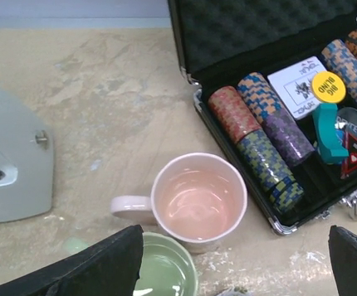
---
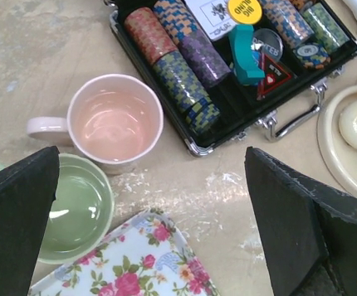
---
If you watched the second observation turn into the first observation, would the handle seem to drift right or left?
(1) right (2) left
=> 1
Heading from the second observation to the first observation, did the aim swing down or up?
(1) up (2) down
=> 1
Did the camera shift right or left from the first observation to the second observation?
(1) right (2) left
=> 1
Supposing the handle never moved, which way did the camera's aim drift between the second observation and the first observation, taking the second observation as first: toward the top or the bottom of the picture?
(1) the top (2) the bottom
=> 1
